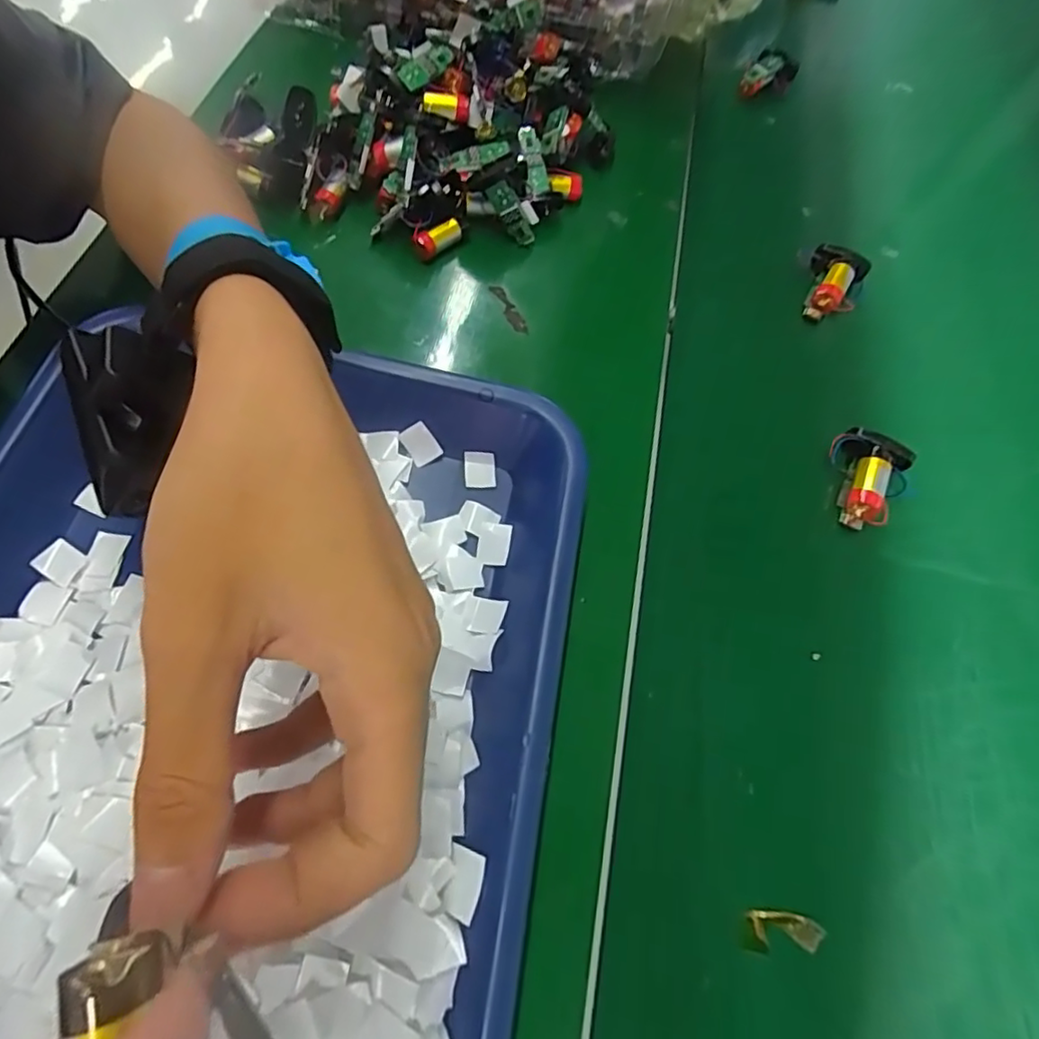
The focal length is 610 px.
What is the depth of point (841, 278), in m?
0.367
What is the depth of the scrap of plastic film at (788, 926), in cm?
23.0
